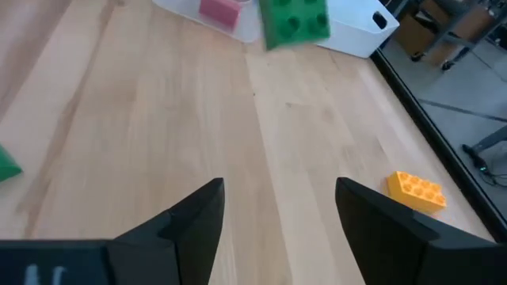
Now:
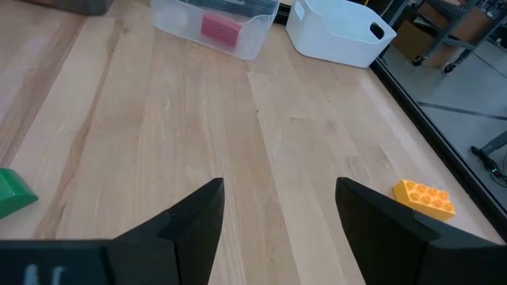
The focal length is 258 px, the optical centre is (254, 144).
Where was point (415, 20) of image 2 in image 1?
[417, 15]
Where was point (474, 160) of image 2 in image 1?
[465, 157]
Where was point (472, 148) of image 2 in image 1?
[463, 146]
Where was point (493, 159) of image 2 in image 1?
[482, 158]
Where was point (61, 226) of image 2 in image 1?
[46, 201]
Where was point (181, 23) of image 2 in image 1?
[179, 0]
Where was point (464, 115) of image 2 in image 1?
[458, 114]
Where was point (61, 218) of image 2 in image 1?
[46, 194]
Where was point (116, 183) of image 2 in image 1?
[105, 160]
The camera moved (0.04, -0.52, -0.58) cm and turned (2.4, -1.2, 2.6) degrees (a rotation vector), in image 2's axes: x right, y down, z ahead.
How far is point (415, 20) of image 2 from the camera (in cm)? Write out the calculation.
Match in image 1: (417, 15)
Lens distortion: small
Corrected for the turn = (417, 15) rotated by (-2.4, 1.2, -2.6) degrees = (415, 19)
Disparity in y = 19 - 20 = -1 px, too small to triangulate
Depth ~ 298.0 cm
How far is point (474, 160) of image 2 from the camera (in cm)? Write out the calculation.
Match in image 1: (465, 157)
Lens distortion: small
Corrected for the turn = (465, 157) rotated by (-2.4, 1.2, -2.6) degrees = (475, 158)
Disparity in y = 158 - 160 = -2 px, too small to triangulate
Depth ~ 197.0 cm
